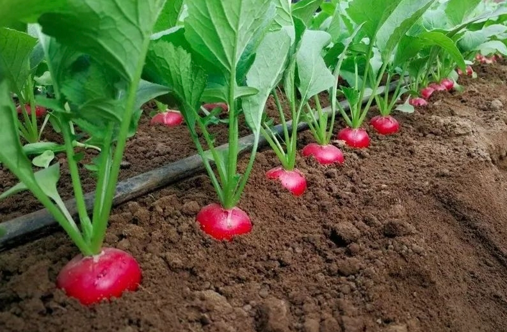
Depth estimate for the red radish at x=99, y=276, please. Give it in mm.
Approx. 297 millimeters.
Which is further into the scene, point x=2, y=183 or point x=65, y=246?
Point x=2, y=183.
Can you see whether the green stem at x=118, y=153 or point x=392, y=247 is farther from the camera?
Point x=392, y=247.
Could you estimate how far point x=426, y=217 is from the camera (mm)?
Approx. 412 millimeters.
